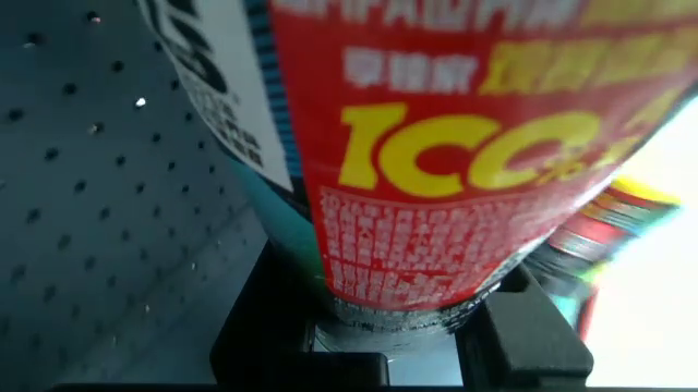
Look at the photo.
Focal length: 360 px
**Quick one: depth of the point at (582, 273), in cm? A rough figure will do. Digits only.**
21

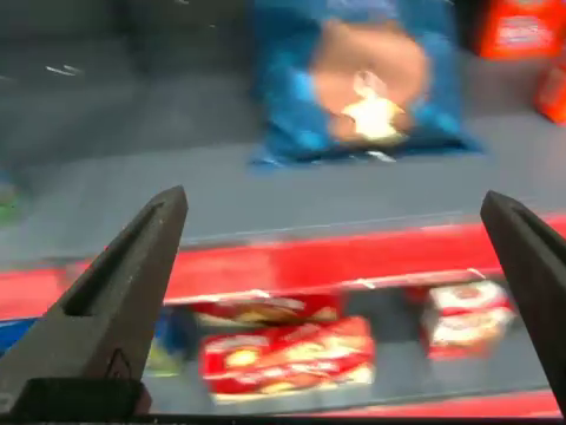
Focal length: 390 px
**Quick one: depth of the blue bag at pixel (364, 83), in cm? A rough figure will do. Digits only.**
30

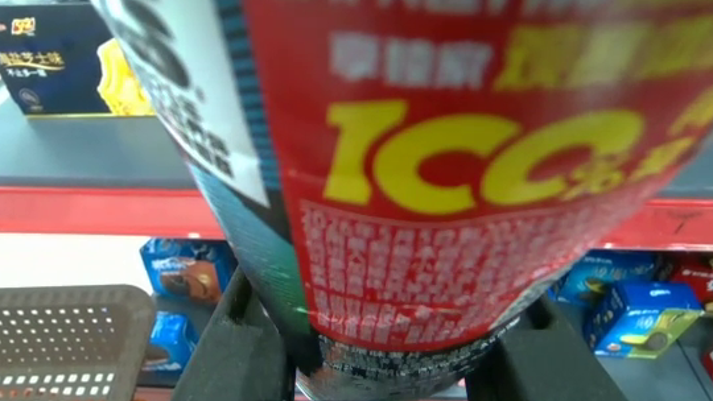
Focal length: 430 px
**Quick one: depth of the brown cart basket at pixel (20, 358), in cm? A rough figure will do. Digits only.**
33

